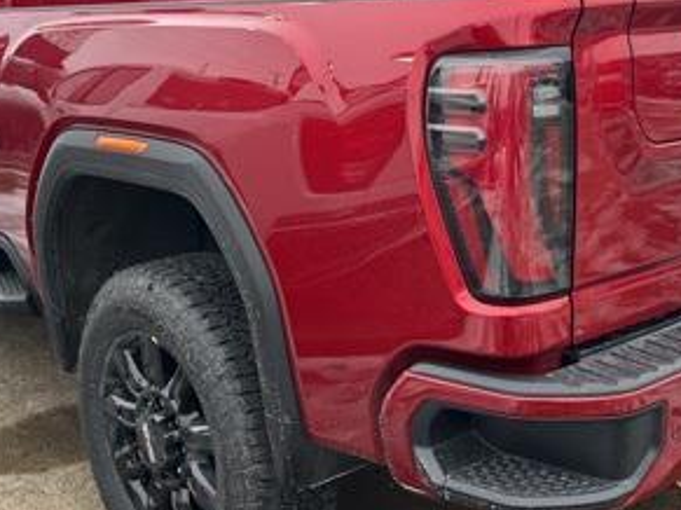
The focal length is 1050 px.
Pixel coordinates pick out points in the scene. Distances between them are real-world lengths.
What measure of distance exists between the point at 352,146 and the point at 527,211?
0.34 meters

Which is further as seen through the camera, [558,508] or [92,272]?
[92,272]

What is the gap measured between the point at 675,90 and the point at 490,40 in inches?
16.6

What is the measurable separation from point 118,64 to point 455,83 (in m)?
1.02

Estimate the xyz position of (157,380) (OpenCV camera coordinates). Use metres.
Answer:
(-0.45, 0.31, 2.63)

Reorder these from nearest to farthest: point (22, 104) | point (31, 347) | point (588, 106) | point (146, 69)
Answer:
1. point (588, 106)
2. point (146, 69)
3. point (22, 104)
4. point (31, 347)

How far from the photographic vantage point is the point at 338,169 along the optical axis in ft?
6.34

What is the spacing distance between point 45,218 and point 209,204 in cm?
78

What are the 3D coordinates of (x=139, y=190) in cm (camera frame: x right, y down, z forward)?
(-55, -18, 284)

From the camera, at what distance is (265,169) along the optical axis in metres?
2.08

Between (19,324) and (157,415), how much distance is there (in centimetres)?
252

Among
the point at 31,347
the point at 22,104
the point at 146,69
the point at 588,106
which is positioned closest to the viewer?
the point at 588,106

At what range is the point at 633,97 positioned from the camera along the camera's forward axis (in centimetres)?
188

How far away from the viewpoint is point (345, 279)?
1993mm

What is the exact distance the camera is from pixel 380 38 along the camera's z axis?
1.85 metres

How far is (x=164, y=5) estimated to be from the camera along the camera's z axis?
2.46m

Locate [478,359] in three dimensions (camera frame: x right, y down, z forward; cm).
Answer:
(24, 18, 187)

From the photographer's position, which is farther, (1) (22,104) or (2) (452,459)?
(1) (22,104)

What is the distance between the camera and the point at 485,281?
1.82 m

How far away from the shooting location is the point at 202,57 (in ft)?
7.23

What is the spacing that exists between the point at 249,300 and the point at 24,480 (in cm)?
161

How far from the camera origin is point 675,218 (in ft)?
6.63

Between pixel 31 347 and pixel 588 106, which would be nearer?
pixel 588 106
